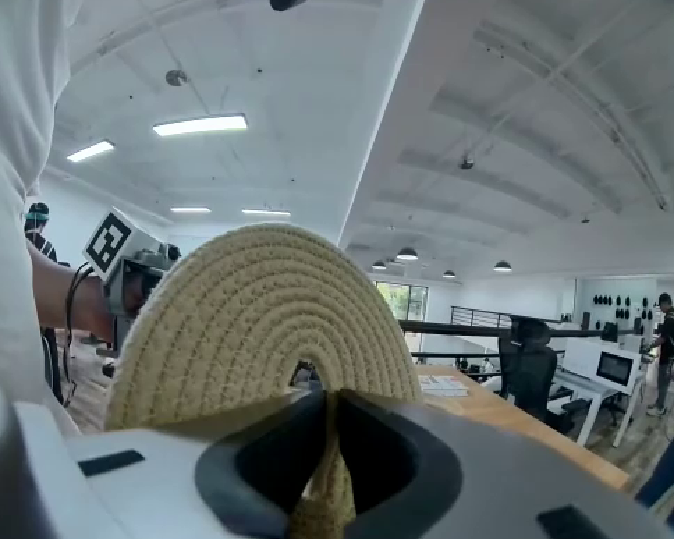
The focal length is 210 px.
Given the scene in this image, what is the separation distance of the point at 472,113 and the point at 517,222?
163.09 inches

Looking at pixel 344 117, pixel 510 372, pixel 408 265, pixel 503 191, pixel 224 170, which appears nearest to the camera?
pixel 510 372

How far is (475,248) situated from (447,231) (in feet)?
5.539

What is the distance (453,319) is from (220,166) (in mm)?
8549

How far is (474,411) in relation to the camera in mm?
655

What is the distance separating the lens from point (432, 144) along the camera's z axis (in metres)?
3.014

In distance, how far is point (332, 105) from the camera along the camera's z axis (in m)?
2.552

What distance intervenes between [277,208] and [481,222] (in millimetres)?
5768

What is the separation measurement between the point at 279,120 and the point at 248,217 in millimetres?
3665

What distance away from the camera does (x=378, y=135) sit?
1.172 m

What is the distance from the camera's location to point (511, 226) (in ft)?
16.513

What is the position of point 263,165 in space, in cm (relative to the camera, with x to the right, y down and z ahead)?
(-156.4, -229.1, 424.1)

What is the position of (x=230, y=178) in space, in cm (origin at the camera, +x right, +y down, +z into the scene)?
(-264.9, -232.2, 480.5)

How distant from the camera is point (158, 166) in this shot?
12.814 ft

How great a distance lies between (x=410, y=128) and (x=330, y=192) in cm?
441.3

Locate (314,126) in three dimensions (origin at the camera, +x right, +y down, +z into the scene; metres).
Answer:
(-0.349, -2.273, 3.018)

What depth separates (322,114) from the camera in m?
2.766

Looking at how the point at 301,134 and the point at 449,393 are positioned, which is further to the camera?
the point at 301,134

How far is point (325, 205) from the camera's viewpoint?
19.374ft

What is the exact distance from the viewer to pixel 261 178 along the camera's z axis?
4.834m

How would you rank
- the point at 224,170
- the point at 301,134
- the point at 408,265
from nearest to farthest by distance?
the point at 301,134 < the point at 224,170 < the point at 408,265

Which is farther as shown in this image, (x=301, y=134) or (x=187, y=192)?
(x=187, y=192)

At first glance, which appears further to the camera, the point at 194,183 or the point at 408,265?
the point at 408,265
